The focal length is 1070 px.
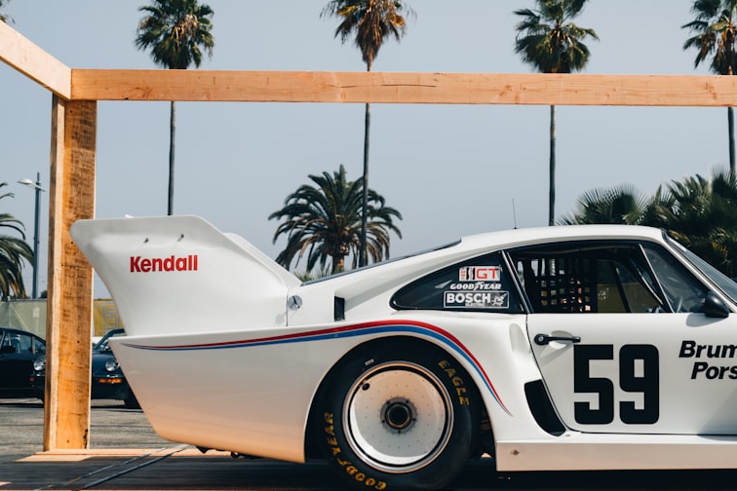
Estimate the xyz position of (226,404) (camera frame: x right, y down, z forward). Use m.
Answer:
(-0.67, 0.76, 5.15)

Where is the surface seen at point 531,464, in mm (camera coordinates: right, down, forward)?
(750, 1005, 4908)

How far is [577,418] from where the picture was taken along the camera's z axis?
504 cm

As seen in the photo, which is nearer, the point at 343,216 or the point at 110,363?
the point at 110,363

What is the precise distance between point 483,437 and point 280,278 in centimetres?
130

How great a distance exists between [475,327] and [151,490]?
5.47 feet

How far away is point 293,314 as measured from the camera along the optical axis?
5.22 m

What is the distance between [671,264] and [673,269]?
0.10ft

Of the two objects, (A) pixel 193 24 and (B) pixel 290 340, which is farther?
(A) pixel 193 24

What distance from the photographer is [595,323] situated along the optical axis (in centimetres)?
512

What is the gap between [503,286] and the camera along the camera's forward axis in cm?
529

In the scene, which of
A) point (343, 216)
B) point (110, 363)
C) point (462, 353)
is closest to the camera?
point (462, 353)

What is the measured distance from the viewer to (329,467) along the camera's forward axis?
5566mm

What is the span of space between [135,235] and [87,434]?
2647 millimetres

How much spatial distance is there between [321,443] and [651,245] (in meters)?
1.94

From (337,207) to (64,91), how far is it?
109ft

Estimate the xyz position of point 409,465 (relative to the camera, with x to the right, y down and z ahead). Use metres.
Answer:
(0.19, 1.03, 5.01)

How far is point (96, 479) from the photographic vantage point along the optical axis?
17.7ft

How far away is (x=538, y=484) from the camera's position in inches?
205

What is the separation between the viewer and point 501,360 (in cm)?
501

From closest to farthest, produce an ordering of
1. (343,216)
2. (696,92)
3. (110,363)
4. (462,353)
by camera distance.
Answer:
(462,353) < (696,92) < (110,363) < (343,216)

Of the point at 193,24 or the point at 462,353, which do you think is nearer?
the point at 462,353

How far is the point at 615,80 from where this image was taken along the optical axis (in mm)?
7233
